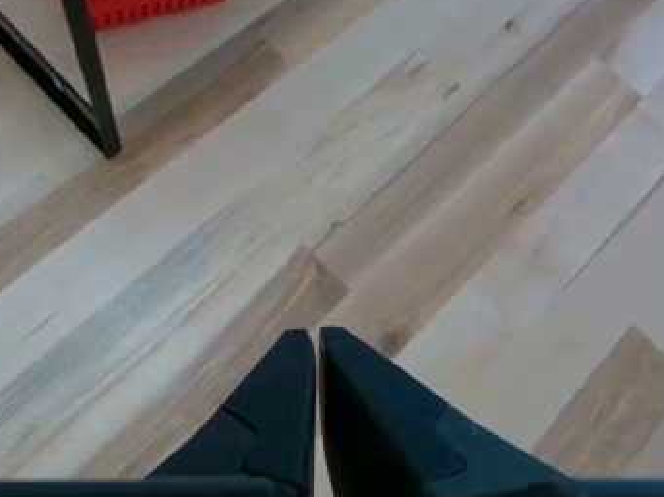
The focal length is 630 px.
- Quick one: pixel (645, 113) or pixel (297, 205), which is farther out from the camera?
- It's pixel (645, 113).
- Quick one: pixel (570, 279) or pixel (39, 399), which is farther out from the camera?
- It's pixel (570, 279).
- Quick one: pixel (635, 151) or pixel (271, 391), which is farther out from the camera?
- It's pixel (635, 151).
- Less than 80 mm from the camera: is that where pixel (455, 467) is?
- yes
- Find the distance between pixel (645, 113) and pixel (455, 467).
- About 466 mm.
